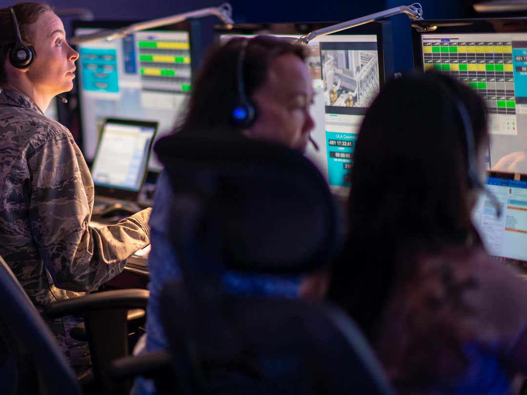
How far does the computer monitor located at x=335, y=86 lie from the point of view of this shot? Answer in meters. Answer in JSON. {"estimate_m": 2.788}
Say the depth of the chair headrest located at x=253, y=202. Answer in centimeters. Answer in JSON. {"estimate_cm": 169.7}
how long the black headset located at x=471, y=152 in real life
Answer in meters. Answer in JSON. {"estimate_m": 0.216}
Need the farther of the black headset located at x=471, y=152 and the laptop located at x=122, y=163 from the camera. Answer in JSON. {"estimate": "laptop"}
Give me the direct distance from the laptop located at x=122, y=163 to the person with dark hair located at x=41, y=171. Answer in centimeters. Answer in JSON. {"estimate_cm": 90.3}
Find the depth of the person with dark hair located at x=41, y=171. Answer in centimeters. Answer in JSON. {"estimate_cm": 260.9}
